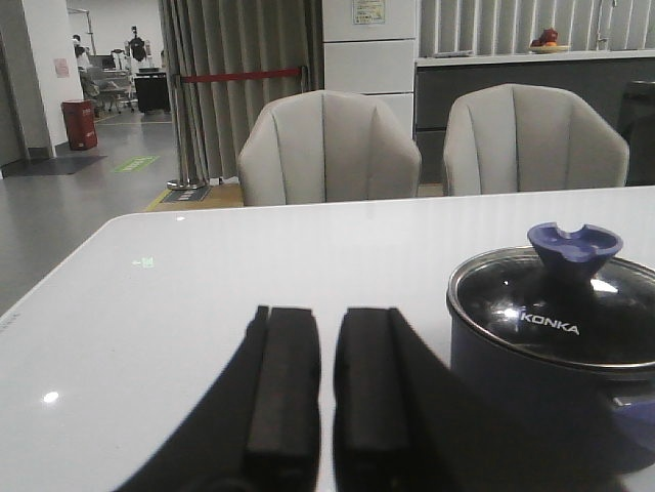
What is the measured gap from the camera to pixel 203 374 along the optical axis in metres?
0.45

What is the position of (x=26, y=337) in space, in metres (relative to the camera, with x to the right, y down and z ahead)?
(-0.312, 0.118, 0.523)

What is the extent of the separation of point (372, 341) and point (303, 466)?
32mm

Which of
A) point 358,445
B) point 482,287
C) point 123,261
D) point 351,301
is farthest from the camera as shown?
point 123,261

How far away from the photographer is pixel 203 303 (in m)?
0.58

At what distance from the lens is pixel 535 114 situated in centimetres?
138.2

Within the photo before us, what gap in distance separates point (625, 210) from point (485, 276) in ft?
1.85

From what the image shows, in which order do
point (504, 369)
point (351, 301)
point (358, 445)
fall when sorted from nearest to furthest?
point (358, 445), point (504, 369), point (351, 301)

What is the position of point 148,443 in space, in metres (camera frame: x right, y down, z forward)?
(-0.133, 0.163, 0.375)

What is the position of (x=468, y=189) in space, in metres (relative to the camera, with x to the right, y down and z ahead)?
(0.370, -0.090, 1.331)

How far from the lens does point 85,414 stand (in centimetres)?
40.7

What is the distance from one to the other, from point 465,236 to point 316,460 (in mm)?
709

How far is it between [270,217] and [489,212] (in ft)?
1.23

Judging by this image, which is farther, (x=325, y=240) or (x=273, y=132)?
(x=273, y=132)

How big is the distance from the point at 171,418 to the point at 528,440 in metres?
0.38

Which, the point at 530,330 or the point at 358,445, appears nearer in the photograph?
the point at 358,445

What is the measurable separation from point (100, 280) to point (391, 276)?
37.3 cm

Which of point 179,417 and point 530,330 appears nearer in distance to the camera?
point 530,330

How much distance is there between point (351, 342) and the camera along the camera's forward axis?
101 millimetres

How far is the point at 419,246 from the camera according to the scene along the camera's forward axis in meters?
0.73

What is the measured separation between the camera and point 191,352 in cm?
48.7

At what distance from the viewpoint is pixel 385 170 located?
4.431ft

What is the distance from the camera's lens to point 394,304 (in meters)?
0.56
